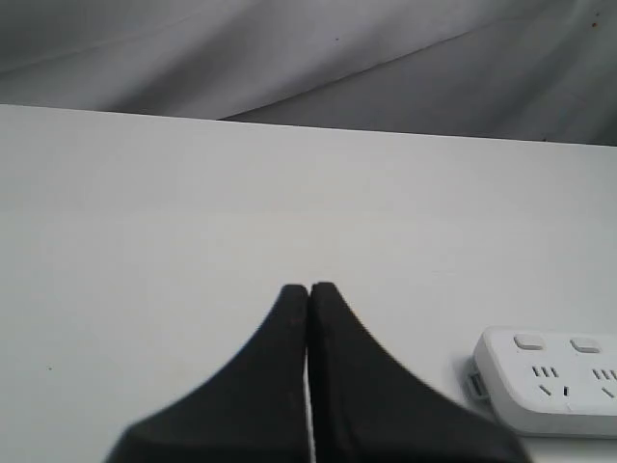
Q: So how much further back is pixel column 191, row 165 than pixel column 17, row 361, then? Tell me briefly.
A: About 10 inches.
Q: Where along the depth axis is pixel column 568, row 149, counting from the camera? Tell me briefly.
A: 27 inches or so.
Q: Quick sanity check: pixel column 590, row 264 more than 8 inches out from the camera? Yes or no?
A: yes
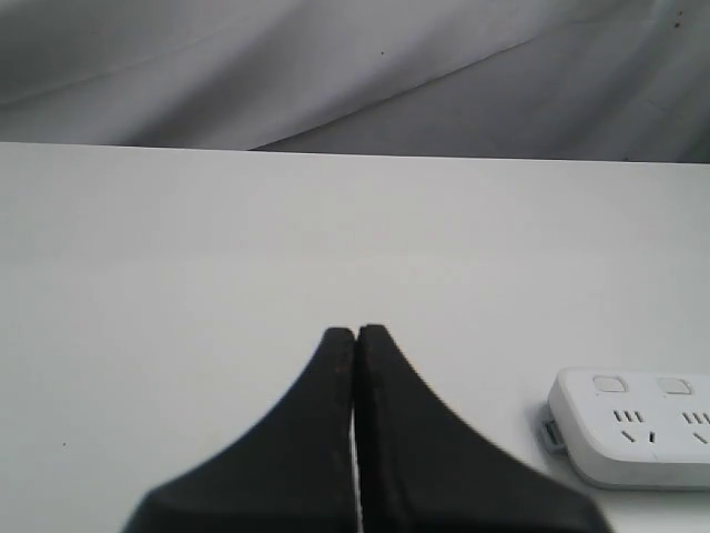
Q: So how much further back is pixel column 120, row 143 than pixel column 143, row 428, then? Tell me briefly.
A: About 22 inches.
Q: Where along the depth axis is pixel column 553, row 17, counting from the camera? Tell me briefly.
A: 36 inches or so.
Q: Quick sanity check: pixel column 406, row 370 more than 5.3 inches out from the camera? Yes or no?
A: no
